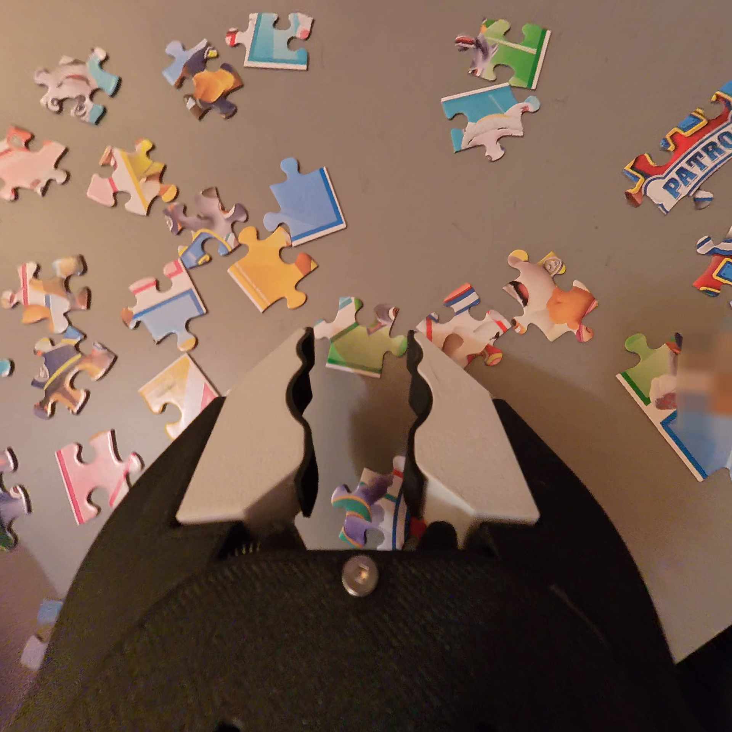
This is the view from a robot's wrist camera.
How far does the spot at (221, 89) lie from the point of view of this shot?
0.179 m.
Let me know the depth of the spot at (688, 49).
0.169 m.
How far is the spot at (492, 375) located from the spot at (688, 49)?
0.211 m.
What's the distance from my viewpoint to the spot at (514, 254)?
0.165 m.
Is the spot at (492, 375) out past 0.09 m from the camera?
Yes.
